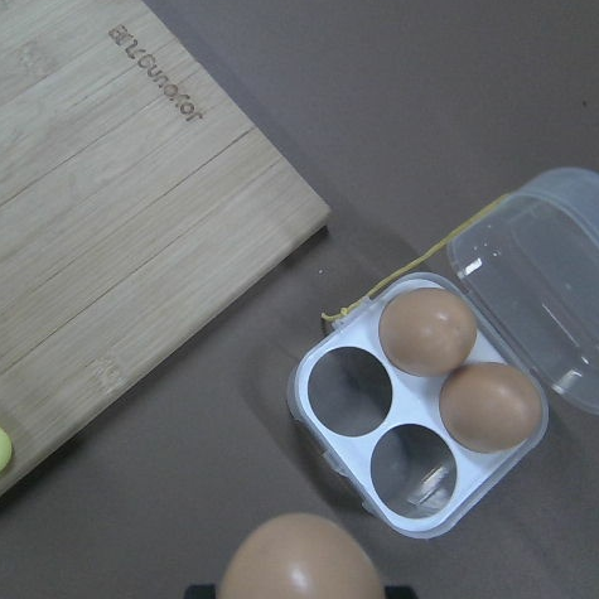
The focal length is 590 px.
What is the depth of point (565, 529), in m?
0.309
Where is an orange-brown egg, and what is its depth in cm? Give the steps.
Position in the image: (492, 409)
Edge pixels: (441, 417), (538, 395)
Apparent size = sqrt((538 - 441)**2 + (417 - 395)**2) = 99 px
Actual size ~ 4.4 cm
Distance = focal length * actual size / apparent size = 590 * 4.4 / 99 = 26.2 cm
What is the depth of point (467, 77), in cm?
36.8
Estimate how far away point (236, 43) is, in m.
0.352
